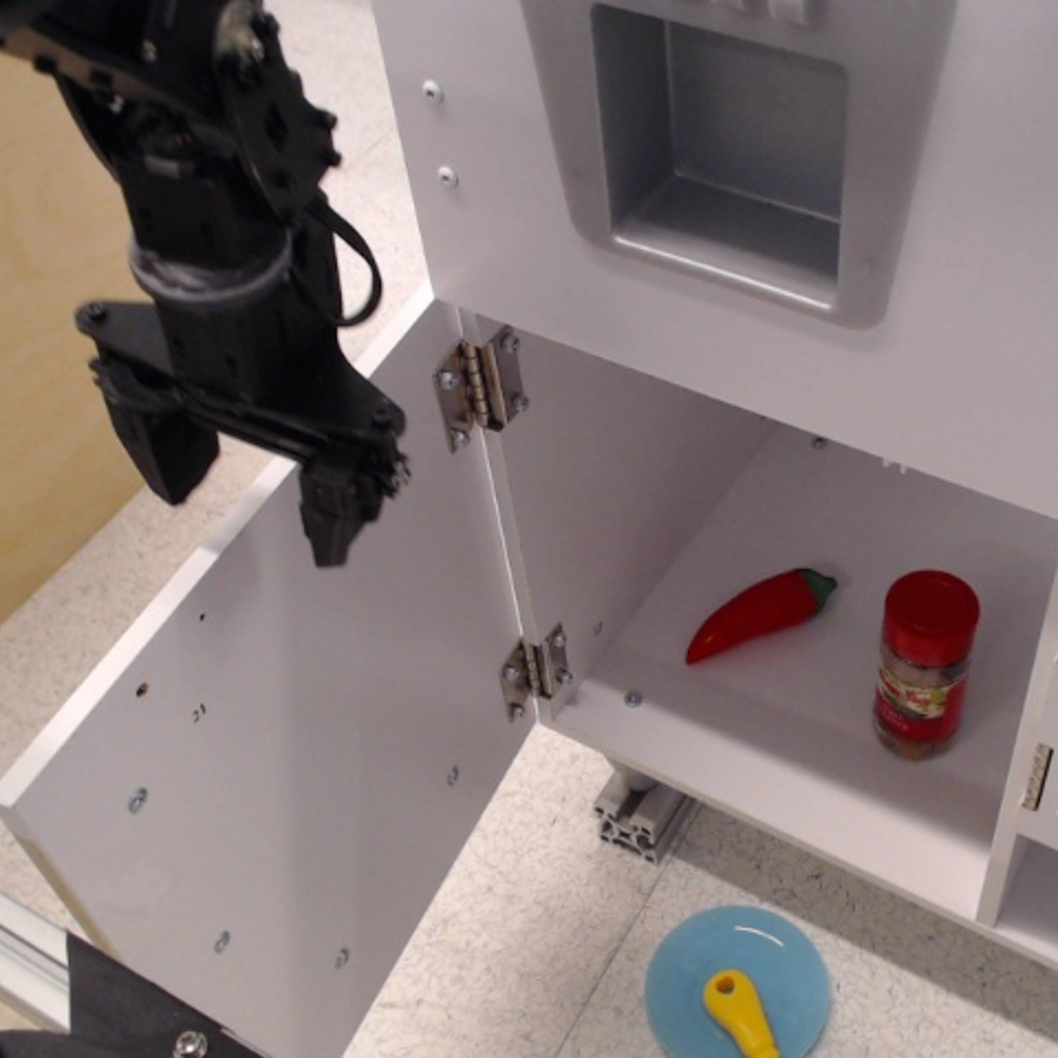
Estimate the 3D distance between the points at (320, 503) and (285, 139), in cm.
11.0
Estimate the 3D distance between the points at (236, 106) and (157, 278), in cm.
6.3
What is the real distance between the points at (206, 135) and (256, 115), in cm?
2.5
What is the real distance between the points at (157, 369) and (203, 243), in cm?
6.3
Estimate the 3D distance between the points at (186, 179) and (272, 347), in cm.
6.0
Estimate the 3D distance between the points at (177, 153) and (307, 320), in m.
0.07
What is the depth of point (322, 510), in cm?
39.2
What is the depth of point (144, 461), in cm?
41.1
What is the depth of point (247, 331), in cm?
34.9
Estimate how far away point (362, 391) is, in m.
0.38
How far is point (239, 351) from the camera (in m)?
0.35
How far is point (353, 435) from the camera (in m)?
0.37
